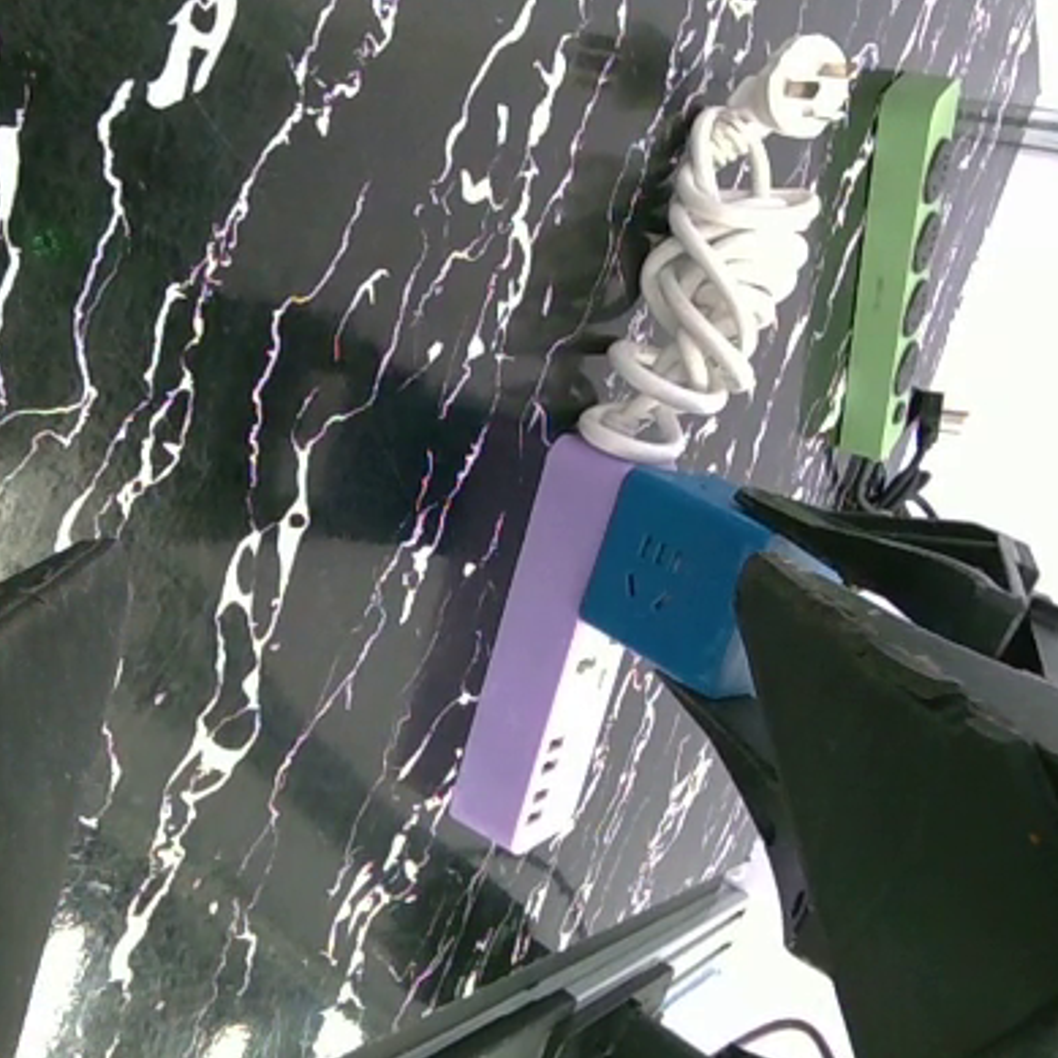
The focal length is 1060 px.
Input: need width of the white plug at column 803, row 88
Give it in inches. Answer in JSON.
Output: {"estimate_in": 1.4}
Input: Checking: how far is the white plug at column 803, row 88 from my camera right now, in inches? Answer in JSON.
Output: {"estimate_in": 14.9}
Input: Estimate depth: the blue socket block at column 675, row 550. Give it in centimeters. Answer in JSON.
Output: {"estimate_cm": 35.2}
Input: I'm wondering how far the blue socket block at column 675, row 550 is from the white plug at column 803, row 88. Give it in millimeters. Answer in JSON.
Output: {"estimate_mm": 173}
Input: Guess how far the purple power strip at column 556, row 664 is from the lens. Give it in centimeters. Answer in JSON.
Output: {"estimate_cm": 38.0}
